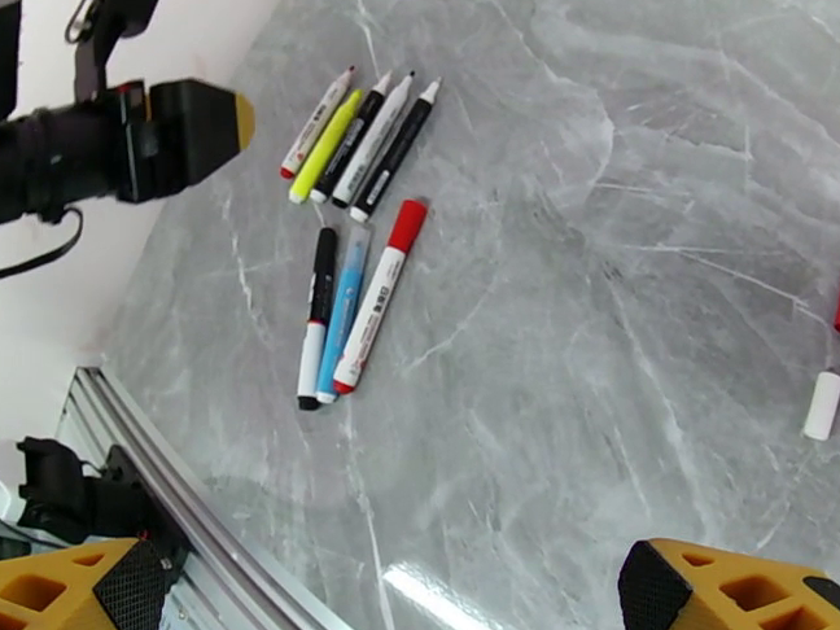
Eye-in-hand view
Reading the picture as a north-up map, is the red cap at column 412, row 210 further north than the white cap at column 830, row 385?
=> Yes
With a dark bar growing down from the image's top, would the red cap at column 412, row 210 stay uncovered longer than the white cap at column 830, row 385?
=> No
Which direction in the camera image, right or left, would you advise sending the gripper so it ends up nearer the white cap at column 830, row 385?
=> Right
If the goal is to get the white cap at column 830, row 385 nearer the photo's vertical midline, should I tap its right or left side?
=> Right
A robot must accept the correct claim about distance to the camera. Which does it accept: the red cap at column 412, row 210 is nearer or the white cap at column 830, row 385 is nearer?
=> The white cap is nearer
